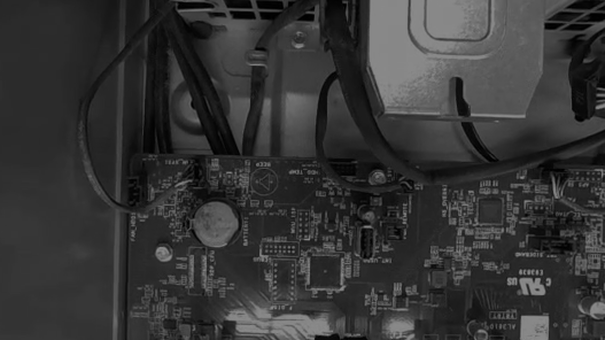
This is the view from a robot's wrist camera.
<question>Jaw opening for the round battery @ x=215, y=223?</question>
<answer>Approx. 22 millimetres.</answer>
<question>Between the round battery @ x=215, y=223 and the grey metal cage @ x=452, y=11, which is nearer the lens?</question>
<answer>The grey metal cage.</answer>
